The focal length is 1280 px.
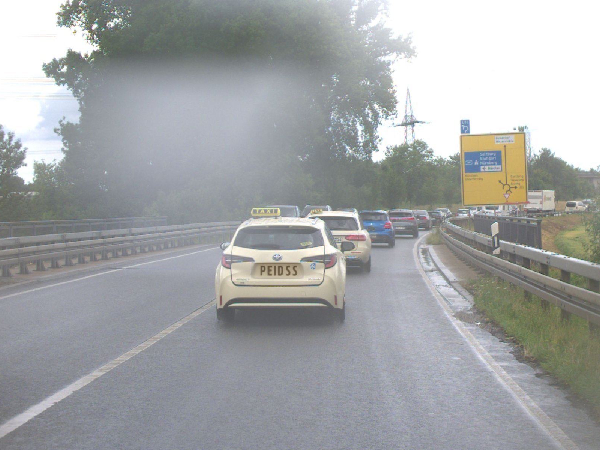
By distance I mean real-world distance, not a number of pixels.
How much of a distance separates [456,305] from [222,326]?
5.49 metres

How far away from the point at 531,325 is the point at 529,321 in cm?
109

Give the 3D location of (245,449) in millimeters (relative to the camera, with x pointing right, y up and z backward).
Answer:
(-345, -1429, -8227)

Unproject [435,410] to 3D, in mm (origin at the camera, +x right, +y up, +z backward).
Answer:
(1049, -1430, -9938)

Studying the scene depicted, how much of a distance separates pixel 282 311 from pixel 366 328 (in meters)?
1.20

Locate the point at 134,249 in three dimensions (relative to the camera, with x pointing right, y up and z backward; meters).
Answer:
(-5.07, -0.75, -39.30)

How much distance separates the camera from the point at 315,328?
1704 cm

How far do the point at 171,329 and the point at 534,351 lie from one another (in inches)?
193

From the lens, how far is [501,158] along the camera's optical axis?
7978 cm

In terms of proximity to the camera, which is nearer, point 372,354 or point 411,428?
point 411,428

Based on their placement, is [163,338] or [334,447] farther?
[163,338]

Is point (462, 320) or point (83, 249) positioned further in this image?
point (83, 249)

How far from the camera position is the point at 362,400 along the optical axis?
34.5 feet

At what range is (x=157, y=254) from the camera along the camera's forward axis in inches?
1599

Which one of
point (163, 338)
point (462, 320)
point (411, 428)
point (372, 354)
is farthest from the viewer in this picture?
point (462, 320)

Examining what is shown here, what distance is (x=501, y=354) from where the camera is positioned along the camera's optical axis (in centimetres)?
1415

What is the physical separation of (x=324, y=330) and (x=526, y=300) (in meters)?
4.67

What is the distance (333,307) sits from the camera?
653 inches

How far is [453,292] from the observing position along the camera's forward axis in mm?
23914

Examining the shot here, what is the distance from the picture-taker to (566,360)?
12.5 meters

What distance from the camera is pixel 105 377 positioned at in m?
11.9

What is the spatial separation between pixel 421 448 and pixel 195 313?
36.5 ft

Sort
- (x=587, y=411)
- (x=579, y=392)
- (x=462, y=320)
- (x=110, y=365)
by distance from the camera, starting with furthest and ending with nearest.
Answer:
(x=462, y=320) → (x=110, y=365) → (x=579, y=392) → (x=587, y=411)
